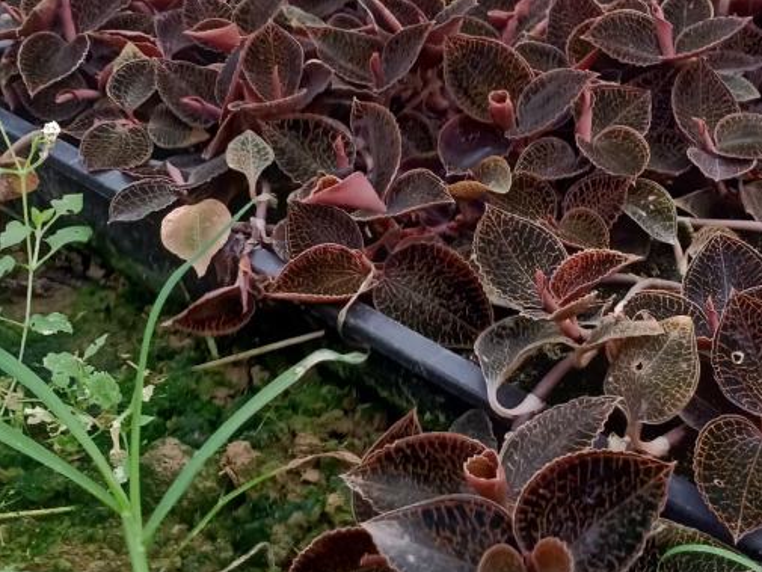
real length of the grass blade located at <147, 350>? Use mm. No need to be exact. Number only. 99
